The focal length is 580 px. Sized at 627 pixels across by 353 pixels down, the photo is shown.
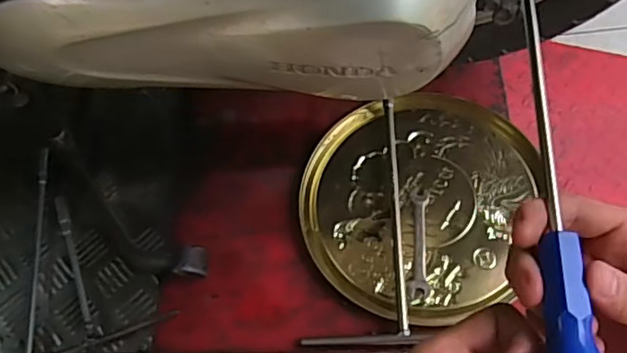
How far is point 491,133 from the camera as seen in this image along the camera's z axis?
64.9cm

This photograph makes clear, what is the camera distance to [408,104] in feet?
2.218

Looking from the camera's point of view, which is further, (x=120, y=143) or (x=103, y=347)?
(x=120, y=143)

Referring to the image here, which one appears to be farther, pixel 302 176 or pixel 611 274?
pixel 302 176

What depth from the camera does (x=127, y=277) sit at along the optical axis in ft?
2.086

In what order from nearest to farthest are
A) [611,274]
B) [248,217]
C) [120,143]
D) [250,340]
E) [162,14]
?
[611,274], [162,14], [250,340], [248,217], [120,143]

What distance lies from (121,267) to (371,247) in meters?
0.275

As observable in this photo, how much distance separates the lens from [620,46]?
1048 mm

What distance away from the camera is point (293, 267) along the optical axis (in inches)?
24.10

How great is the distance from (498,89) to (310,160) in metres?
0.239

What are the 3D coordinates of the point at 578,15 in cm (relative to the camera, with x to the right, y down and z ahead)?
(25.6, -15.5, 56.0)

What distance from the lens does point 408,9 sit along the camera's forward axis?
14.47 inches

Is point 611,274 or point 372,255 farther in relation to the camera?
point 372,255

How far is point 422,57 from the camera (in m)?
0.389

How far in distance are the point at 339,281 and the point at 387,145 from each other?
0.536ft

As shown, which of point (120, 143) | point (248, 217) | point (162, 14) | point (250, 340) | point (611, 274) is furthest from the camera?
point (120, 143)

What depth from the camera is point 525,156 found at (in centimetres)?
63.0

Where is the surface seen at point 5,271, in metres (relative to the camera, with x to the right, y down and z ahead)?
(-0.350, 0.108, 0.658)

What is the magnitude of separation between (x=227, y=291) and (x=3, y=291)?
0.258 metres

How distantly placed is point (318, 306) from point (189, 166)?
0.775 feet

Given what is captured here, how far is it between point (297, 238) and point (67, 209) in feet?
0.893

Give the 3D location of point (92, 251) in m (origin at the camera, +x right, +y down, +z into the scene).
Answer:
(-0.247, 0.084, 0.646)

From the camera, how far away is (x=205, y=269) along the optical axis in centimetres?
59.8
